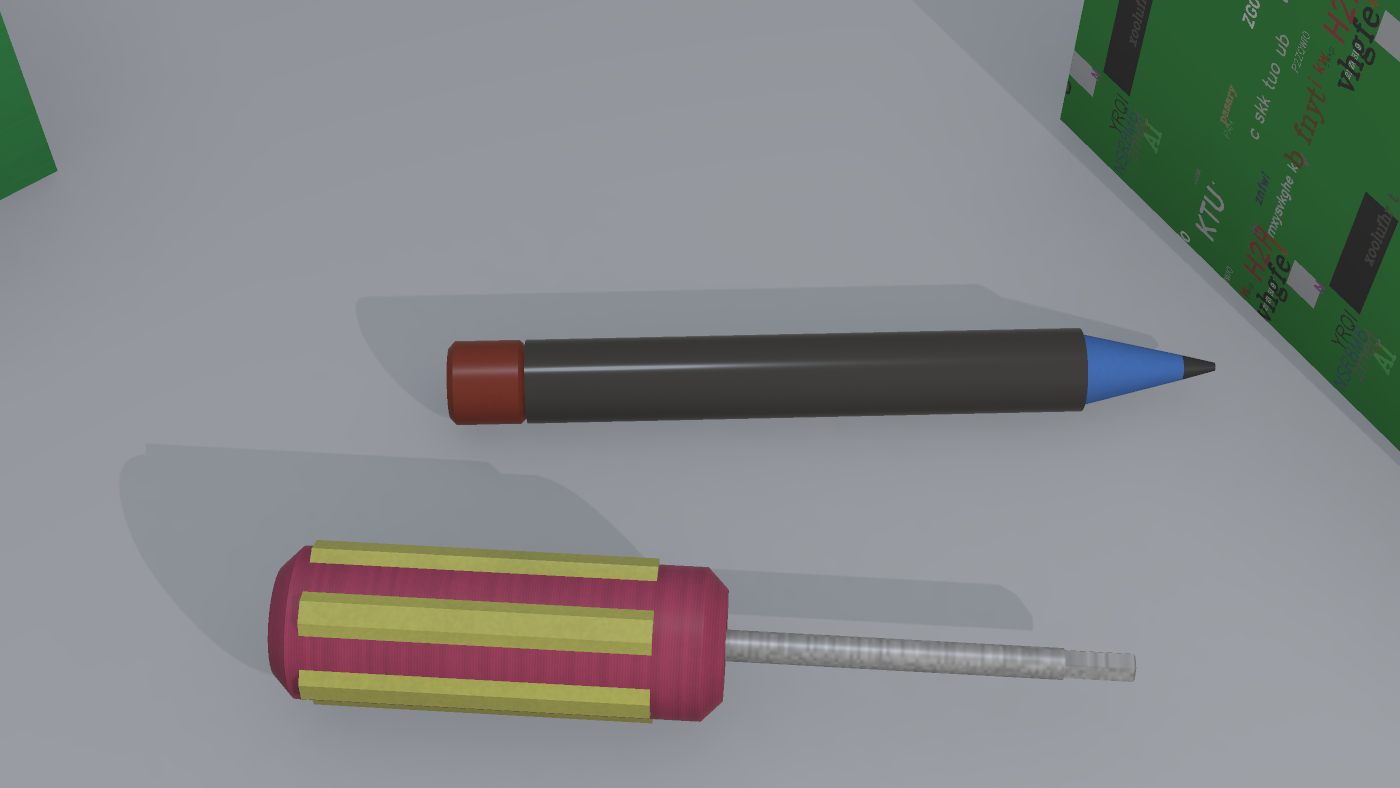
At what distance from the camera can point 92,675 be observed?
32.0cm

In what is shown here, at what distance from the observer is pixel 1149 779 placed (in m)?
0.311

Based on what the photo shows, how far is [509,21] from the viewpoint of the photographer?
1.304 feet

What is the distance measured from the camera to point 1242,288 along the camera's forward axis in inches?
14.12

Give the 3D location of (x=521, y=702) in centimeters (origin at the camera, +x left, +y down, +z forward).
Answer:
(2.5, 4.3, 30.2)

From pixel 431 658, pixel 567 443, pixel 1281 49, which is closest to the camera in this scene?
pixel 431 658

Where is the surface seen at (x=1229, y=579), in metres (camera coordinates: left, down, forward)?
(-0.081, 0.028, 0.330)

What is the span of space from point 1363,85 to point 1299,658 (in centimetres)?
8.4

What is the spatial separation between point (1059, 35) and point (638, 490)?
0.407ft

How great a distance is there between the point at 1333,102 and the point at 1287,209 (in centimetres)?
2.6

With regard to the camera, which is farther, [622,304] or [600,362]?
[622,304]

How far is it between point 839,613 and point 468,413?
0.065 meters

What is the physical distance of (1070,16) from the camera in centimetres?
39.9

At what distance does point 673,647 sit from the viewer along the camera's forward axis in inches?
11.76

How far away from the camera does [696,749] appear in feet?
1.027

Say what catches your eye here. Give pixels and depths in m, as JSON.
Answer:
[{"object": "screwdriver", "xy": [563, 636], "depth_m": 0.298}]

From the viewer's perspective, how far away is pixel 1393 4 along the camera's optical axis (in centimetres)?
29.6

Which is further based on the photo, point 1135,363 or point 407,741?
point 1135,363
